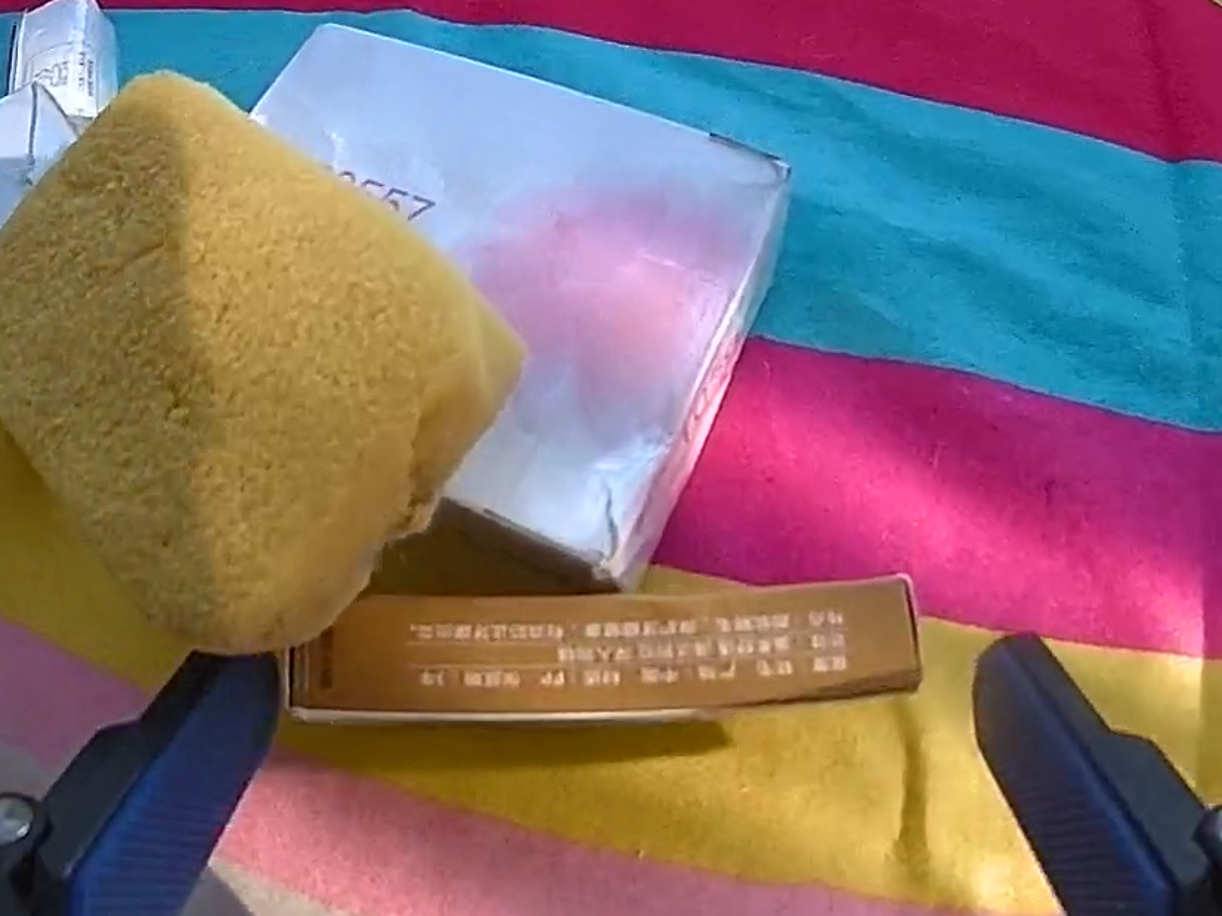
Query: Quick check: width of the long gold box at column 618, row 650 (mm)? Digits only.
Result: 15
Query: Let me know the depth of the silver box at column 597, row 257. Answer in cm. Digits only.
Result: 12.2
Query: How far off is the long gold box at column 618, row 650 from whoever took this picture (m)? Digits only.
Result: 0.103
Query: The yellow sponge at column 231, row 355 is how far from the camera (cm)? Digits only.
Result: 8.6
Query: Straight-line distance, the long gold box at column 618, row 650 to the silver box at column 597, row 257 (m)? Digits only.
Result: 0.052
